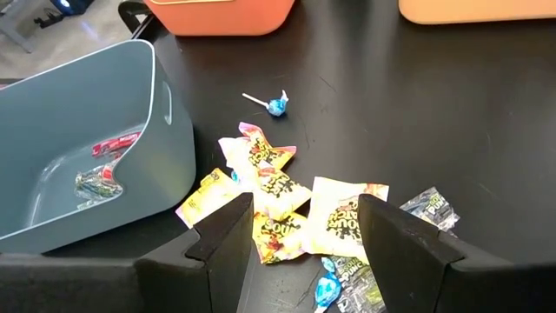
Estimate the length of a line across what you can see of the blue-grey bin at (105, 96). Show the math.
True size ≈ 20.6 cm
Opposite edges: (54, 69), (110, 228)
Size in pixels = √((110 - 54)² + (228 - 69)²) = 169 px
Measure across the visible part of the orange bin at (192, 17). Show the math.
True size ≈ 23.1 cm
Opposite edges: (157, 17), (286, 17)
Size in pixels = 286 - 157 = 129 px
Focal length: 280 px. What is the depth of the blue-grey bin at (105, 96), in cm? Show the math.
Distance from the camera = focal length × true size / size in pixels = 280 × 20.6 / 169 = 34.1 cm
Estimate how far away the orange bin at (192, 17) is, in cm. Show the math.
Distance from the camera = focal length × true size / size in pixels = 280 × 23.1 / 129 = 50.1 cm
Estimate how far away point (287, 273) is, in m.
0.268
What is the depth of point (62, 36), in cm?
255.8
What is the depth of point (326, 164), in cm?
31.9
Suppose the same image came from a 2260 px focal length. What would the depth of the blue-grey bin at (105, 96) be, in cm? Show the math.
Distance from the camera = focal length × true size / size in pixels = 2260 × 20.6 / 169 = 275.5 cm
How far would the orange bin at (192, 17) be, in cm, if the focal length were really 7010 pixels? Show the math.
Distance from the camera = focal length × true size / size in pixels = 7010 × 23.1 / 129 = 1255.3 cm
